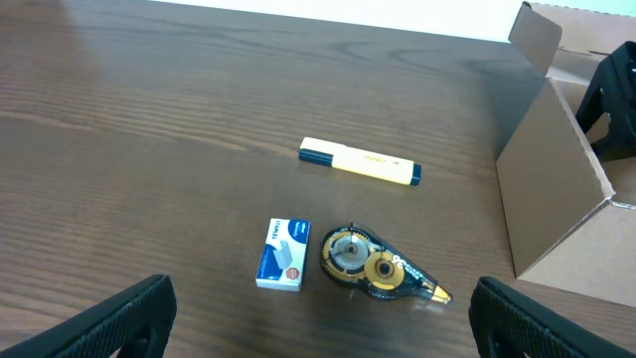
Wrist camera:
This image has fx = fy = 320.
For the fingers to line up with the highlighter seen at (325,153), the hand should shift 0.5 cm right.
Measured along the approach axis, the fingertips are short of the highlighter seen at (325,153) by 21.7 cm.
